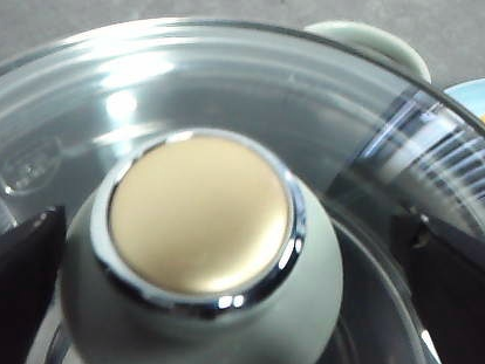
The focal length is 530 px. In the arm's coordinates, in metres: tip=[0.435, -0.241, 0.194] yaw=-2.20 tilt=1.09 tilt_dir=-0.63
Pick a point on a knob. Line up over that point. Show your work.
Knob: pixel (200, 254)
Where the gripper would land: (231, 220)
Gap right in the picture ≈ -0.006 m
Gap up in the picture ≈ -0.018 m
Picture right, in the arm's axes = (cos(yaw), sin(yaw)) = (cos(-2.20), sin(-2.20)) = (-0.589, -0.808)
Picture up, in the arm's axes = (-sin(yaw), cos(yaw)) = (0.808, -0.589)
Move = gap right × picture right + gap up × picture up = -0.006 × (-0.589, -0.808) + (-0.018) × (0.808, -0.589) = (-0.011, 0.015) m
Target = tip + move = (0.435, -0.241) + (-0.011, 0.015) = (0.424, -0.226) m
Distance to move = √((-0.011)² + 0.015²) = 0.019 m
Lined up before the move (within 0.02 m)? 0.019 < 0.02, so yes
